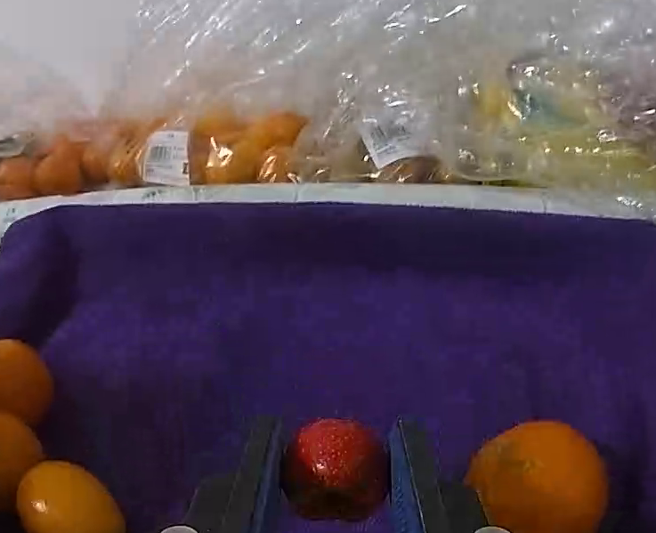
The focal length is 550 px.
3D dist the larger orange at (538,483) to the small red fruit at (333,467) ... 0.060 m.
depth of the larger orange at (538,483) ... 0.126 m.
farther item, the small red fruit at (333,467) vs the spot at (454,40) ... The spot at (454,40).
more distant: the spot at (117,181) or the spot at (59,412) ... The spot at (117,181).
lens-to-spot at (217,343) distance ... 0.238 m.
